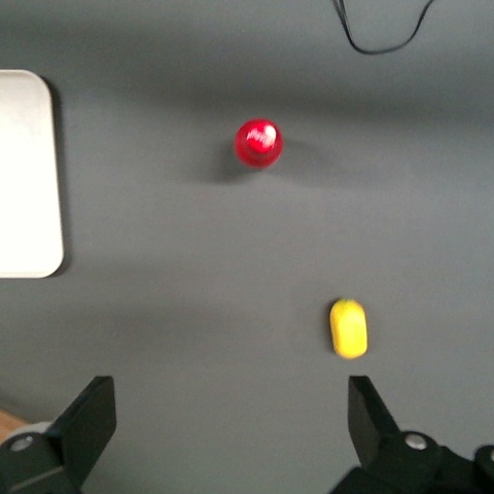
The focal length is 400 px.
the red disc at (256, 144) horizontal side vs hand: right
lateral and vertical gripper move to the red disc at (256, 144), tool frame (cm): right by 1, up by 12
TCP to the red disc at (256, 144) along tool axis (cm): 22
